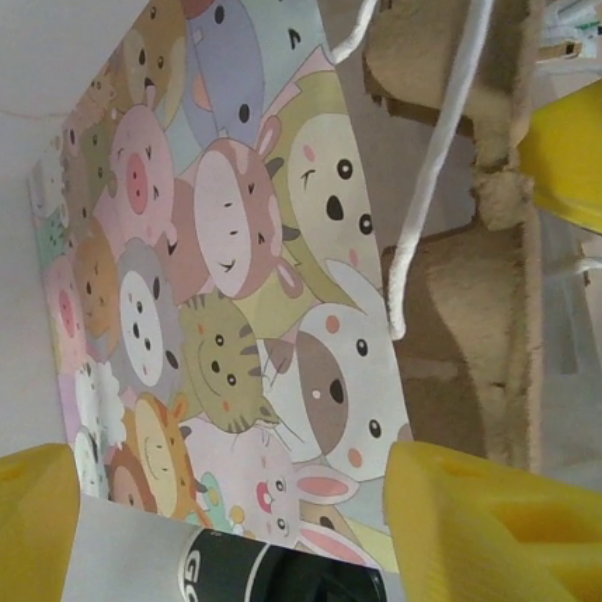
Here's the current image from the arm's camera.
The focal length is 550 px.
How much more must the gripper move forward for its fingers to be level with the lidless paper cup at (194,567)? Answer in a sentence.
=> The forward offset of the lidless paper cup at (194,567) from the gripper's fingertips along the tool axis is 15.7 centimetres.
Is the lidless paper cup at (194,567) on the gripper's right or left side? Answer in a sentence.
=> Aligning the TCP with the lidless paper cup at (194,567) requires a shift to the left.
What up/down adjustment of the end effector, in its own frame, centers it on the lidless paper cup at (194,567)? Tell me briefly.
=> Move the gripper 24.6 centimetres down.
